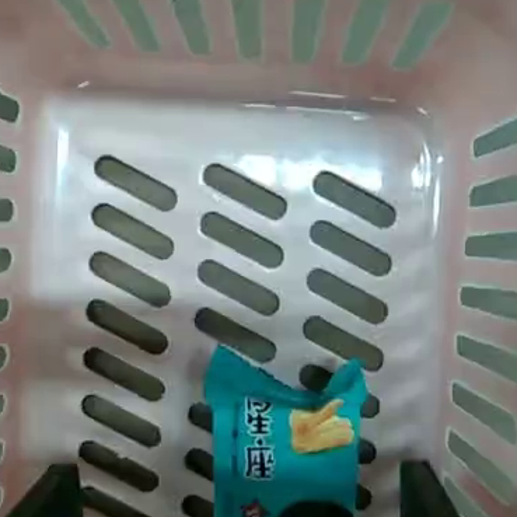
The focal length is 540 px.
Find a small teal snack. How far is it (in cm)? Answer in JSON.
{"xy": [286, 485], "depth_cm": 17.1}
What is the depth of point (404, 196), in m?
0.204
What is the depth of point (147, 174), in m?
0.204
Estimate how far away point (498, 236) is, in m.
0.163
